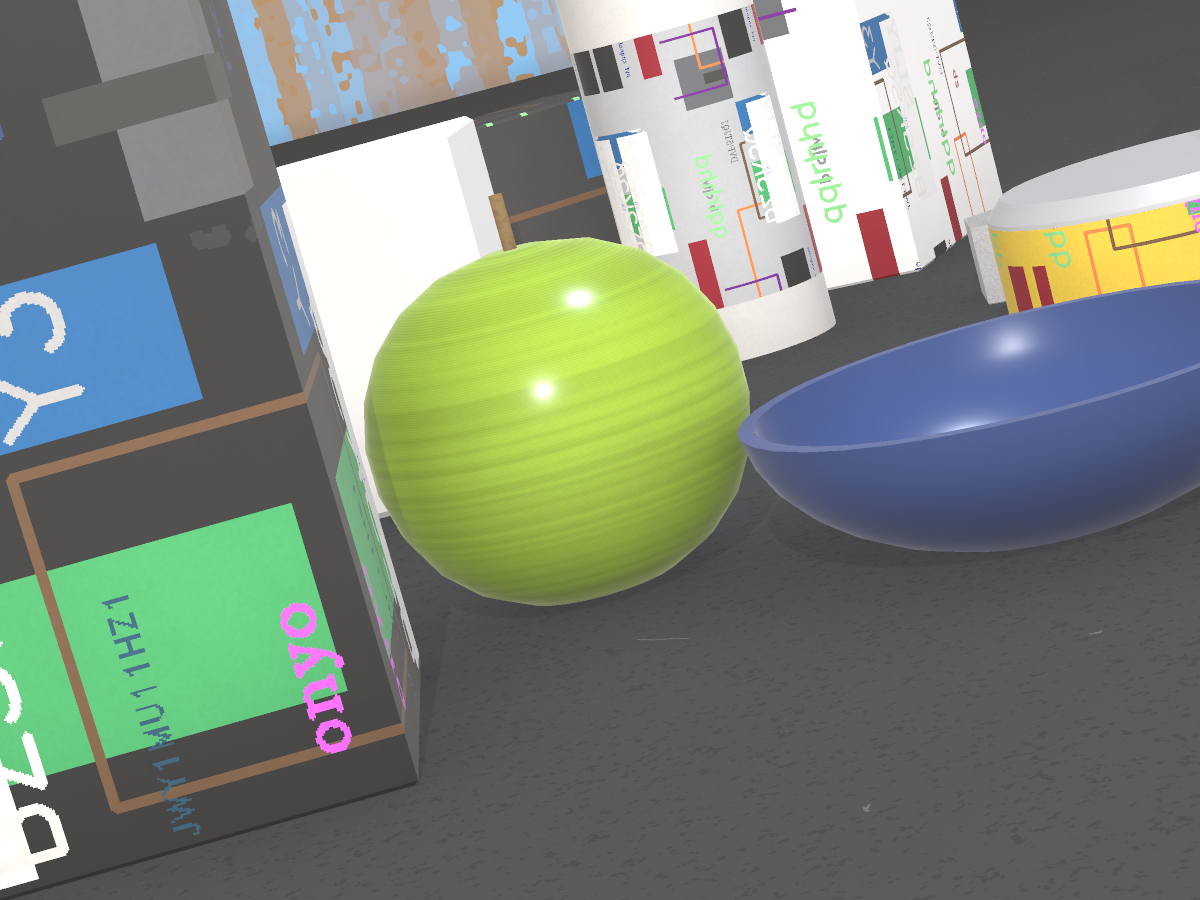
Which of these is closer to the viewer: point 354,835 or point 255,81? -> point 354,835
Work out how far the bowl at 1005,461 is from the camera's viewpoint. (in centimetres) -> 40.0
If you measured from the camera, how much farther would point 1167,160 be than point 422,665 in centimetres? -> 12.0
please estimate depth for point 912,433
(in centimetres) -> 48.3
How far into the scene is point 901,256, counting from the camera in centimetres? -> 77.3
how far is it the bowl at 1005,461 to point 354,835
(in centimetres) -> 11.3
